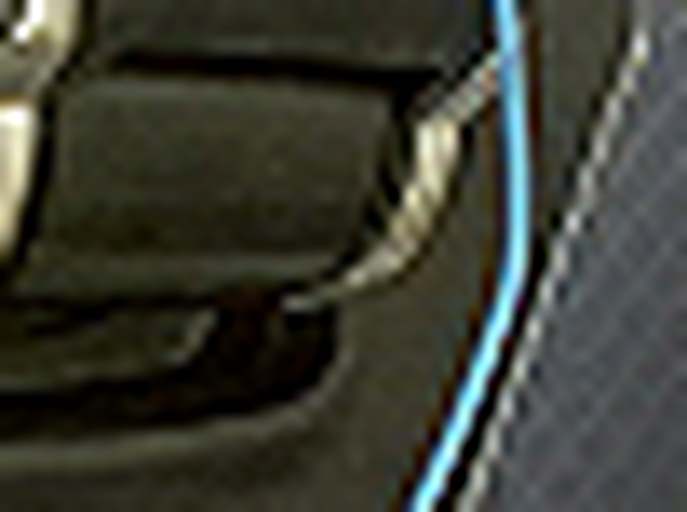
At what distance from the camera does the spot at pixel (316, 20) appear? 31.7 cm.
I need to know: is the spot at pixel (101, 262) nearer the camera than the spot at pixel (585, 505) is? Yes.
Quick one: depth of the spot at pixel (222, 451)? 40.7 cm.
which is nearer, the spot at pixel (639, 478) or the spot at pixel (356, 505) The spot at pixel (356, 505).
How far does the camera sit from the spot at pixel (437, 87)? 37.3 cm.
